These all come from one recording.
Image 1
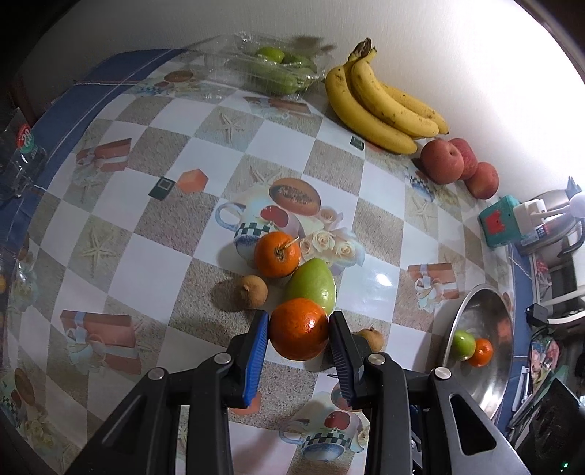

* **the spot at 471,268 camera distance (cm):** 27.3
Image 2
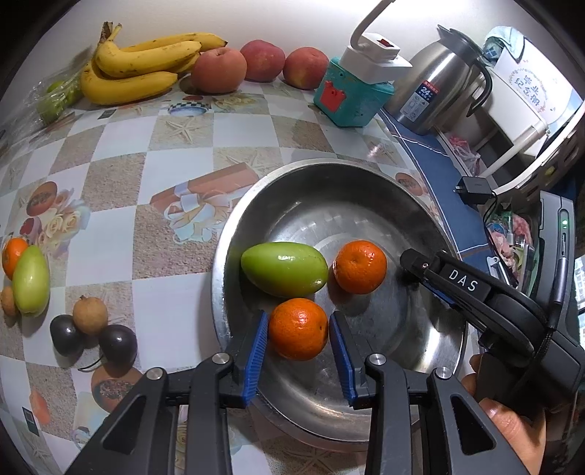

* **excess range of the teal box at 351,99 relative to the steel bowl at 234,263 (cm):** 9.7
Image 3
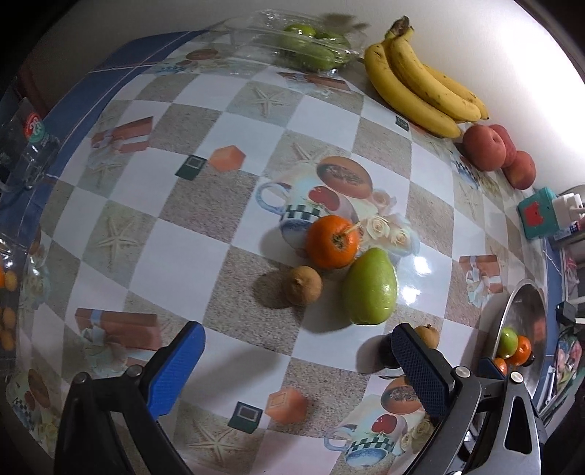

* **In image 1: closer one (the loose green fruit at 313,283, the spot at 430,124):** loose green fruit at 313,283
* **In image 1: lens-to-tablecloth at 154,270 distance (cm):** 16.6
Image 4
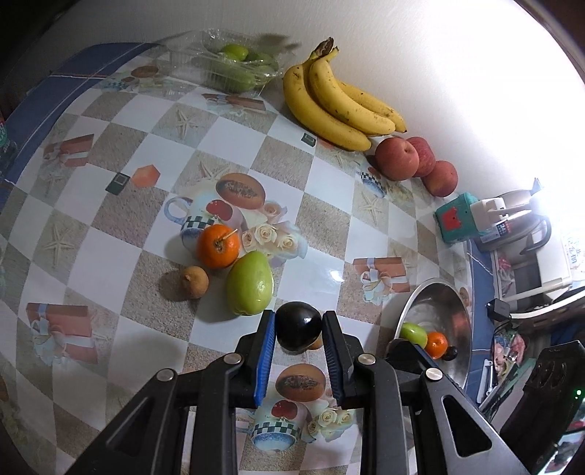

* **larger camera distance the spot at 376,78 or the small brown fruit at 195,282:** spot at 376,78
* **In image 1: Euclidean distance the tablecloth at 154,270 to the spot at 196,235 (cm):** 5.0
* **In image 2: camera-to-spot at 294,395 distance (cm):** 12.9
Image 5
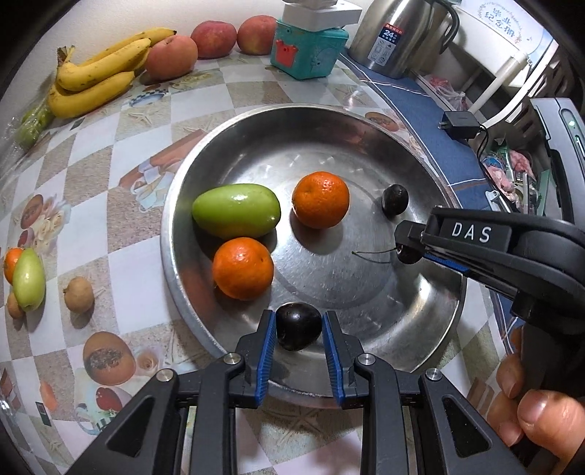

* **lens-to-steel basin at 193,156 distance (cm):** 13.1
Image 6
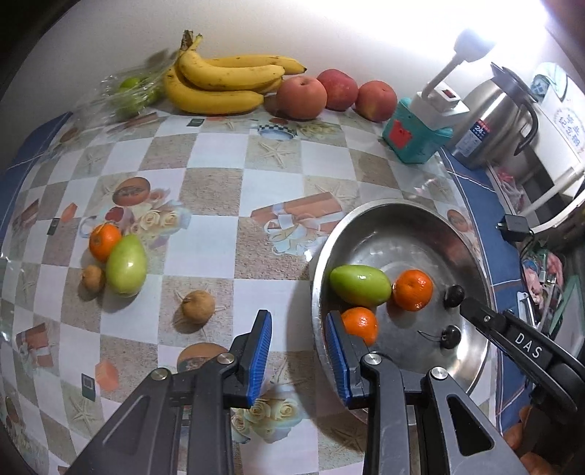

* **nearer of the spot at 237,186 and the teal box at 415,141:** spot at 237,186
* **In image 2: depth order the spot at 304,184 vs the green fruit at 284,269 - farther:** spot at 304,184
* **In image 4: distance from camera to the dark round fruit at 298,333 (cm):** 11.7
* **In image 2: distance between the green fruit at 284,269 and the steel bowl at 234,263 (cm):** 3.0
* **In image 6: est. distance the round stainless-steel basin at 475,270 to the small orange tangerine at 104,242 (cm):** 40.6
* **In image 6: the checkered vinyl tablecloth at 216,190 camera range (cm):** 21.7
